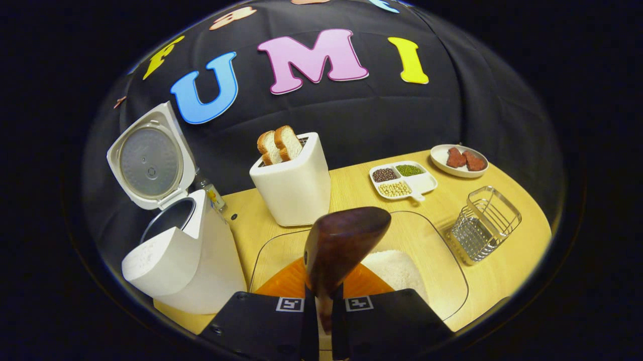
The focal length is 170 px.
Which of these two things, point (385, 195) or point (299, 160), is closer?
point (299, 160)

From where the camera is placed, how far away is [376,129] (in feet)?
1.90

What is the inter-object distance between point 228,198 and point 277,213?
0.35 metres

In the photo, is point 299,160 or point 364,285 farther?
point 299,160

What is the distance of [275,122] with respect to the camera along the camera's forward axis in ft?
1.71

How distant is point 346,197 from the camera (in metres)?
0.40

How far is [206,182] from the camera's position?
42.7 cm

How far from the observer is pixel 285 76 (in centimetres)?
42.9

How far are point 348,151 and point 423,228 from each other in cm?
45.1

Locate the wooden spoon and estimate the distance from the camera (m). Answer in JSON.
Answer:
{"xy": [344, 240], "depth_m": 0.057}

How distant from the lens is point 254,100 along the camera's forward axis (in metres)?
0.46

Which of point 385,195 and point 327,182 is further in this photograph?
point 327,182

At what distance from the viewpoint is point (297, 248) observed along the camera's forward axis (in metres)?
0.29

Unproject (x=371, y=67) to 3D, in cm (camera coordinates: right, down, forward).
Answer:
(18.8, -50.0, 43.2)

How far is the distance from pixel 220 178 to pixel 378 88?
766mm

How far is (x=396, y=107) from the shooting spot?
532 millimetres

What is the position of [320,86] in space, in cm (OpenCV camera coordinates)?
(-0.5, -38.7, 46.8)

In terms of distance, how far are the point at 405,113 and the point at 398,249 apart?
60.3 centimetres

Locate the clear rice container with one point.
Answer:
(442, 260)
